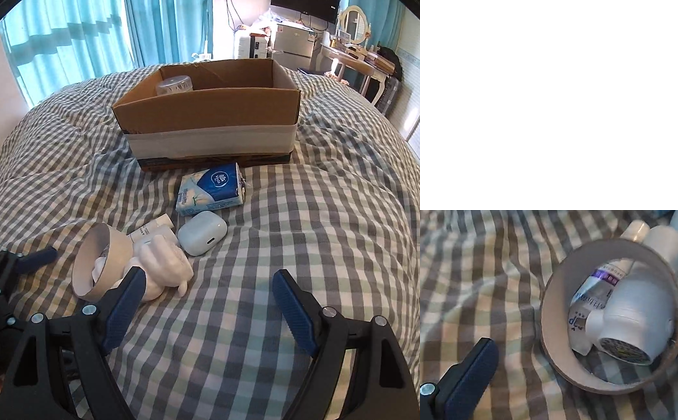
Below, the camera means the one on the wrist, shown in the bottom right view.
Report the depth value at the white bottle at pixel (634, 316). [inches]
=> About 4.6 inches.
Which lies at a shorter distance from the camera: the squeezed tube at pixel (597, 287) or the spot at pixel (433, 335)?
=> The spot at pixel (433, 335).
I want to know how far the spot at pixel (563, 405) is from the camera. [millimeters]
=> About 115 millimeters.
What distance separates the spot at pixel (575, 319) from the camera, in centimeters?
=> About 15.6 centimeters.
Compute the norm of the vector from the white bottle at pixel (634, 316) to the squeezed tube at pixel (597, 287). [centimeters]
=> About 4.7 centimeters.
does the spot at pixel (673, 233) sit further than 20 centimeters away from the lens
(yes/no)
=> No.
